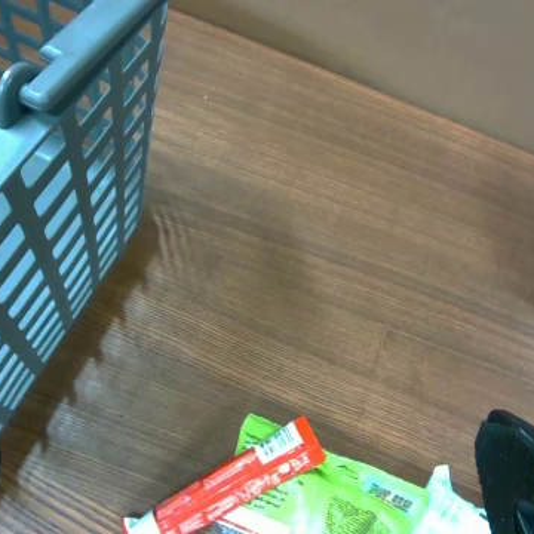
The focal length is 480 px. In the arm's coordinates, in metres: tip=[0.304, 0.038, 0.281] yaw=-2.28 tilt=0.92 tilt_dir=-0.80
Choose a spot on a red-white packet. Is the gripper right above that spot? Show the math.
Red-white packet: pixel (287, 454)
Going straight down, the gripper lands at: (188, 487)
Error right in the picture ≈ 0.067 m
Error up in the picture ≈ 0.022 m
Picture right, in the arm's axes = (cos(yaw), sin(yaw)) = (cos(-2.28), sin(-2.28)) = (-0.651, -0.759)
Picture up, in the arm's axes = (-sin(yaw), cos(yaw)) = (0.759, -0.651)
Move = error right × picture right + error up × picture up = 0.067 × (-0.651, -0.759) + 0.022 × (0.759, -0.651) = (-0.027, -0.065) m
Target = tip + move = (0.304, 0.038) + (-0.027, -0.065) = (0.277, -0.027) m
Distance to move = √((-0.027)² + (-0.065)²) = 0.070 m
Lined up (within 0.02 m)? 0.070 ≥ 0.02, so no
